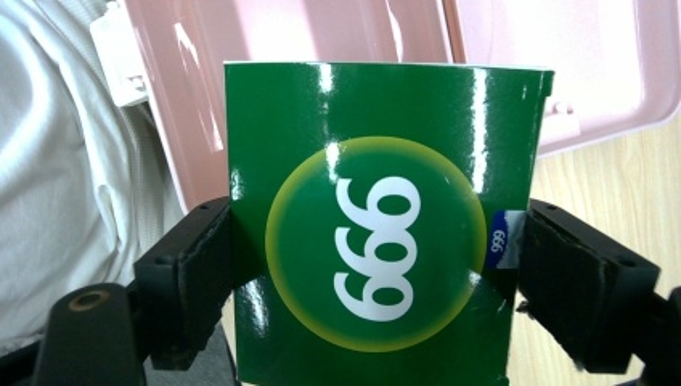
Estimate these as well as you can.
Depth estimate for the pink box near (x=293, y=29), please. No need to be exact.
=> 29 cm
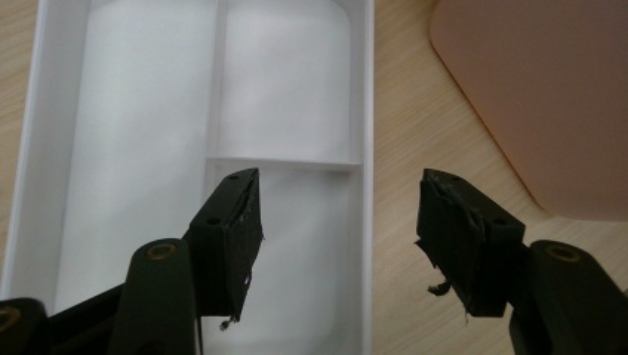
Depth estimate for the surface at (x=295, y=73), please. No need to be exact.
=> 18 cm
